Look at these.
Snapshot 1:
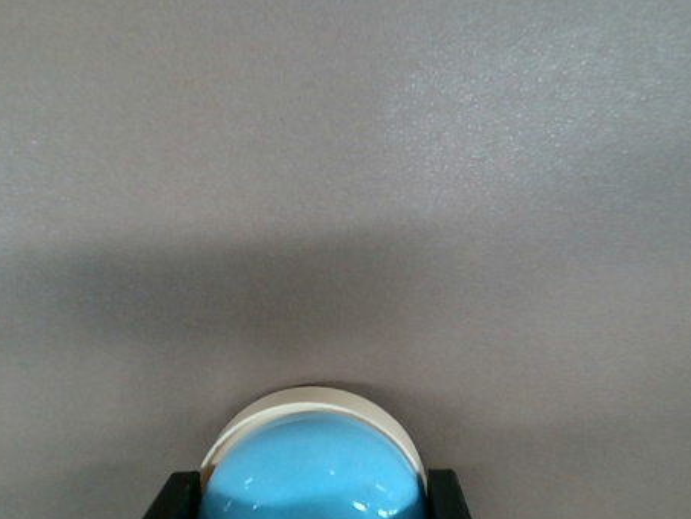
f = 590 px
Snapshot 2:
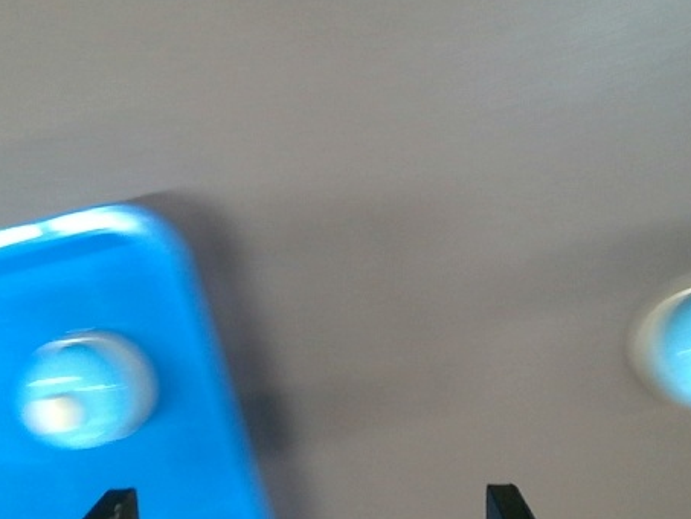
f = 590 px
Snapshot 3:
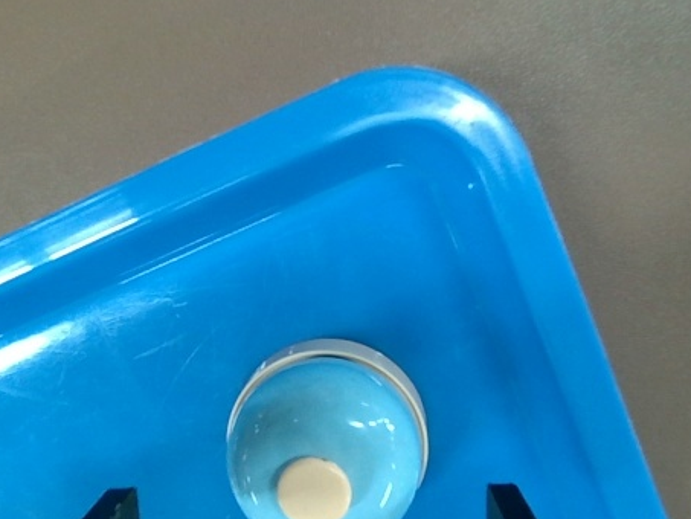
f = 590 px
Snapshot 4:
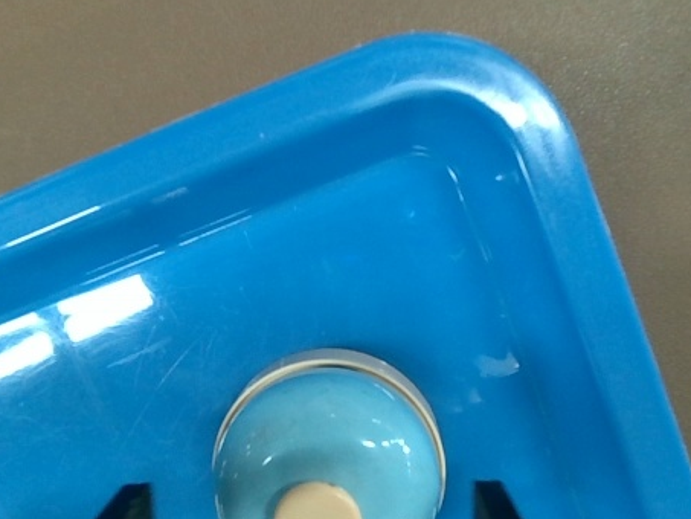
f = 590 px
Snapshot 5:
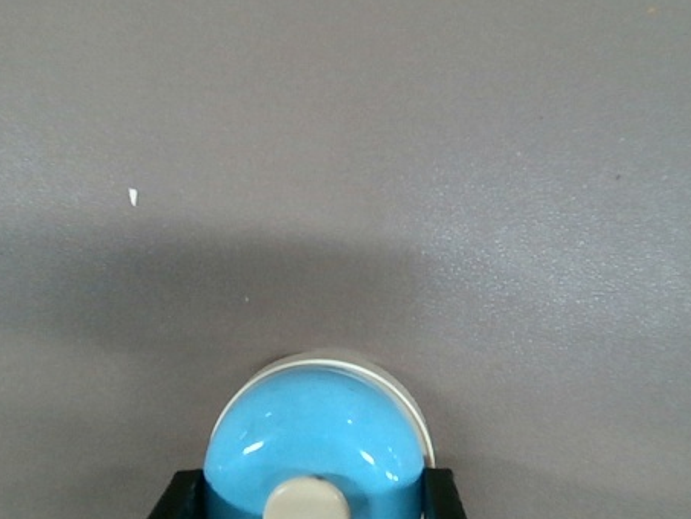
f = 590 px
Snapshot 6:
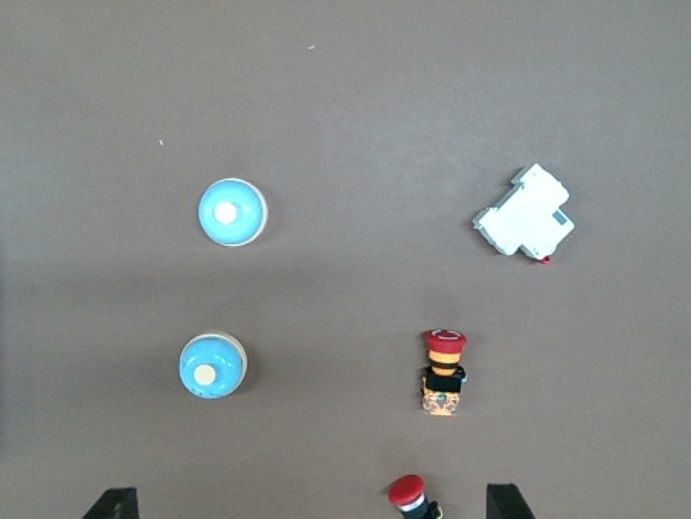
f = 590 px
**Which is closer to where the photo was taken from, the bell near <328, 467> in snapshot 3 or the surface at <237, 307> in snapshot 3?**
The bell near <328, 467> in snapshot 3

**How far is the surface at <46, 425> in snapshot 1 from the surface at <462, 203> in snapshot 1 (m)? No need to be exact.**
0.13 metres

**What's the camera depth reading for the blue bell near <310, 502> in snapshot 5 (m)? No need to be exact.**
0.13 metres

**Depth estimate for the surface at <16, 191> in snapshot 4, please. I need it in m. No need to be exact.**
0.14 metres

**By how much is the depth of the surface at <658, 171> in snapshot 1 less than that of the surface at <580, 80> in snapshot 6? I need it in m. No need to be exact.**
0.40 metres

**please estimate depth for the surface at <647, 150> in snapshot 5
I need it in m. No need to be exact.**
0.17 metres

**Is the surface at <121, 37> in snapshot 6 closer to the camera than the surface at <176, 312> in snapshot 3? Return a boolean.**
False

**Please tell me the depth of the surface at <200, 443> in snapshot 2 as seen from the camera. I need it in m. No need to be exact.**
0.34 metres

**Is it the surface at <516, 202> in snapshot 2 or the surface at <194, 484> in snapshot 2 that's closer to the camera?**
The surface at <516, 202> in snapshot 2

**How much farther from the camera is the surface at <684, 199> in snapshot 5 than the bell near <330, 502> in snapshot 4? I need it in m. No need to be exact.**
0.04 metres

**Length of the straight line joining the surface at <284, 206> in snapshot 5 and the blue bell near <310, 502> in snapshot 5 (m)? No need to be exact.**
0.08 metres

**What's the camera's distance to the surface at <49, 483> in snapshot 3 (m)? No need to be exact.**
0.21 metres

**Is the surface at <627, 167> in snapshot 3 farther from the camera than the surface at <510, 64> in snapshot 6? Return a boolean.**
False

